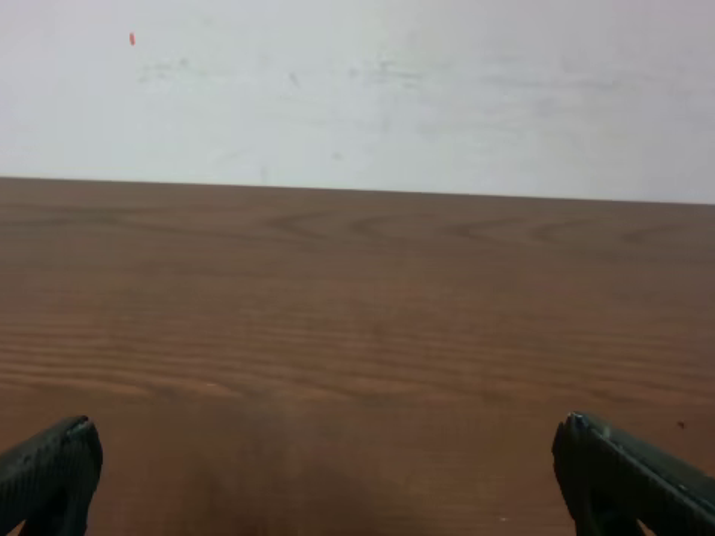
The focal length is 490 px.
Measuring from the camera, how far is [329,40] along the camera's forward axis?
1.707 feet

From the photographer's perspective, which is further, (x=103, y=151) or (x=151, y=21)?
(x=103, y=151)

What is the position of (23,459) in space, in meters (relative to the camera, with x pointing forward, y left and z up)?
(0.071, 0.052, -0.030)

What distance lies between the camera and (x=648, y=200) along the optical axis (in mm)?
654

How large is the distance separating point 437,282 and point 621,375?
163 millimetres

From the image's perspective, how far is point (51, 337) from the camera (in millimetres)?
344

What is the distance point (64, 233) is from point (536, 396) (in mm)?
456

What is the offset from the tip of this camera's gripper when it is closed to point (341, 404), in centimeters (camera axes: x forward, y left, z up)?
(22.2, 0.4, -5.5)

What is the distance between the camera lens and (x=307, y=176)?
595 mm

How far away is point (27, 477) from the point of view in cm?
7.1

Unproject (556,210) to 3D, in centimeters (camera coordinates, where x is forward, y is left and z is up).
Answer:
(61.0, -24.4, 7.1)

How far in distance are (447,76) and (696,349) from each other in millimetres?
361

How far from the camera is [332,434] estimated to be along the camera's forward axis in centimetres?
29.7

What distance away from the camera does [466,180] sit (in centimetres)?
61.8

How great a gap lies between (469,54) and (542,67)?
0.283ft

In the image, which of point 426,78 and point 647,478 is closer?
point 647,478

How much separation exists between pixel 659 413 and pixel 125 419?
0.35 metres

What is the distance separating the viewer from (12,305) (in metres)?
0.37

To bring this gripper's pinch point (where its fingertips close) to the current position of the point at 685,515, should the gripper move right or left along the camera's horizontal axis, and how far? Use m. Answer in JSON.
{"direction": "right", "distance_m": 0.049}

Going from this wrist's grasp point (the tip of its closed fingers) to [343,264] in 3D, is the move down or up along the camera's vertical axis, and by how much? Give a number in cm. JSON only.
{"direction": "up", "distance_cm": 3.7}

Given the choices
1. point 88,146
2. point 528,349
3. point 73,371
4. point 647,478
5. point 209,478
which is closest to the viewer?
point 647,478

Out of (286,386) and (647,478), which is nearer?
(647,478)

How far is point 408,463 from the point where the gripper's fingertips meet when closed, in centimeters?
20.8

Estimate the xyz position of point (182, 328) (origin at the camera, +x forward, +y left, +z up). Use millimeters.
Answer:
(366, 135, -47)

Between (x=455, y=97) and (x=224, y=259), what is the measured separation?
0.32 meters

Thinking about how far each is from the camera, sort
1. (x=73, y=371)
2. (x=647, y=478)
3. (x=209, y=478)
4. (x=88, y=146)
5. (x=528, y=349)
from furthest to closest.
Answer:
1. (x=88, y=146)
2. (x=528, y=349)
3. (x=73, y=371)
4. (x=209, y=478)
5. (x=647, y=478)

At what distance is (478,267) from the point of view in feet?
1.57
